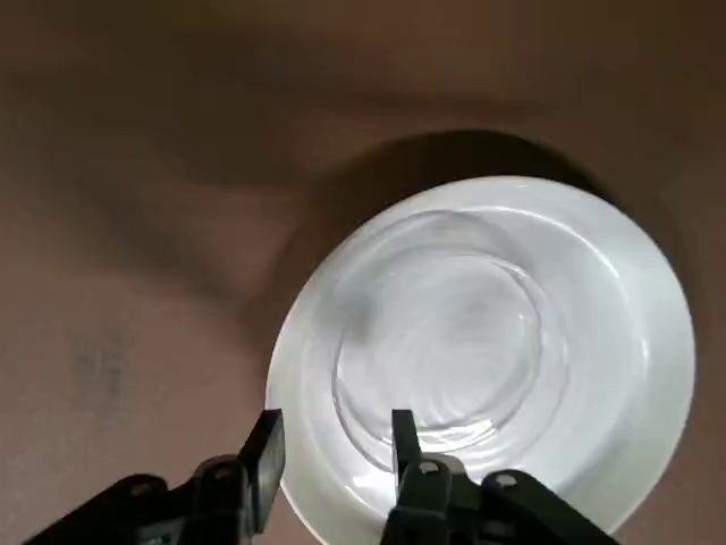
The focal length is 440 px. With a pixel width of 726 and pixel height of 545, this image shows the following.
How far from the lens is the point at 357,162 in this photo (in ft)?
0.563

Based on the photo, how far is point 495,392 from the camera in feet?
0.642

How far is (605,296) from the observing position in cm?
19.0

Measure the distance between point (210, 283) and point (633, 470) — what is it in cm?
20.4

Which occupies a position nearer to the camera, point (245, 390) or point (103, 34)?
point (103, 34)

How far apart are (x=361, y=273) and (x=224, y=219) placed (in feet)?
0.187

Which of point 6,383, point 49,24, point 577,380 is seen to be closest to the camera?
point 49,24

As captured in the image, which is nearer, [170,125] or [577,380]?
[170,125]

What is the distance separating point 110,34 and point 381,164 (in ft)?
0.347

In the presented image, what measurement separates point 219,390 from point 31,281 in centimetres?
8.2

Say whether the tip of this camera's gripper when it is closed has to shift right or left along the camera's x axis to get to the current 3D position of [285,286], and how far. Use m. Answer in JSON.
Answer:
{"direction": "left", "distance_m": 0.023}

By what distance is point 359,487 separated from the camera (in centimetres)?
19.4

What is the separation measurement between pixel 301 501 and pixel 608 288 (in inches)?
6.18

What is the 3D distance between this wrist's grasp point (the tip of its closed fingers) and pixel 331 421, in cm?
3.2

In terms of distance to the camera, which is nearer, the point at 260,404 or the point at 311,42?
the point at 311,42

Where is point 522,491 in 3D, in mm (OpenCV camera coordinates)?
(35, 48, 96)

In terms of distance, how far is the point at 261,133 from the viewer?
0.541ft

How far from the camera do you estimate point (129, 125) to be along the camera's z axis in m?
0.159

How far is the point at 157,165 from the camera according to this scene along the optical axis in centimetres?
16.3

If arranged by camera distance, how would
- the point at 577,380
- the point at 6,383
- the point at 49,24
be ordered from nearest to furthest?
the point at 49,24
the point at 6,383
the point at 577,380

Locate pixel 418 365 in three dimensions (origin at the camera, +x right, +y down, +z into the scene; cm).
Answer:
(2.3, 3.9, 18.8)

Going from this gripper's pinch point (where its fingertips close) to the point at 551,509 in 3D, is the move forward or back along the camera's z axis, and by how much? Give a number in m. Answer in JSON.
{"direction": "back", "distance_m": 0.065}

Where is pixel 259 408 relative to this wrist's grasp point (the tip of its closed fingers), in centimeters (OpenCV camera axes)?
(-3.6, 0.2, 3.1)

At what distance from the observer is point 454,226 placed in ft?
0.567

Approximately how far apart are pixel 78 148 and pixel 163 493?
125 mm

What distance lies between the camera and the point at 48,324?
0.169m

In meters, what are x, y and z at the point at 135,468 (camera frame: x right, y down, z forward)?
(-0.097, 0.082, 0.185)
